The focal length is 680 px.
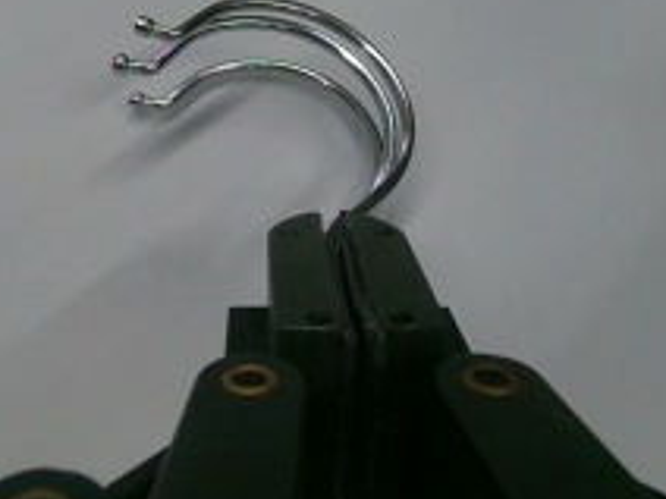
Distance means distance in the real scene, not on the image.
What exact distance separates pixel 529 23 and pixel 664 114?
3.8cm

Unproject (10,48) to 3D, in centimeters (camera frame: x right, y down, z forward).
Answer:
(-6.9, -4.3, 13.9)

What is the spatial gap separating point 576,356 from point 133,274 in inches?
3.30

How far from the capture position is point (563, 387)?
13.0cm

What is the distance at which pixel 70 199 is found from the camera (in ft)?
0.412

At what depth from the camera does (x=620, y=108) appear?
167mm

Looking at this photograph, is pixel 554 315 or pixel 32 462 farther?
pixel 554 315

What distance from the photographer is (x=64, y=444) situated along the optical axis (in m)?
0.106

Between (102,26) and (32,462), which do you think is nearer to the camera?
(32,462)

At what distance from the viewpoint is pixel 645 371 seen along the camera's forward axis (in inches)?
5.32

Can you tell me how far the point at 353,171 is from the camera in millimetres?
143

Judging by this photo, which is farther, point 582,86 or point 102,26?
point 582,86

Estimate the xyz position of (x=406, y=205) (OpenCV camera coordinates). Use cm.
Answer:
(1.5, -0.9, 14.2)

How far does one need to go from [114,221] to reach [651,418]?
10.5 centimetres

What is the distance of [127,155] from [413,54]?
71 millimetres

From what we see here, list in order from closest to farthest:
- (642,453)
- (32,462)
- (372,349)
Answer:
(372,349)
(32,462)
(642,453)

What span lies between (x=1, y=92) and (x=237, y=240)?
58mm

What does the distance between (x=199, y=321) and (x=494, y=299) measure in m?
0.057

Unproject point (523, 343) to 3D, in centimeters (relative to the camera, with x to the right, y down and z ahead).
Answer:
(3.5, 1.8, 13.3)

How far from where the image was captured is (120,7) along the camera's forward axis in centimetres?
15.0

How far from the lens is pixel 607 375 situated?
0.133 metres

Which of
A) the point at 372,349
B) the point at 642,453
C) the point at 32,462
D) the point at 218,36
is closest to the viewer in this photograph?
the point at 372,349

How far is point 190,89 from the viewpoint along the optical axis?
143 mm
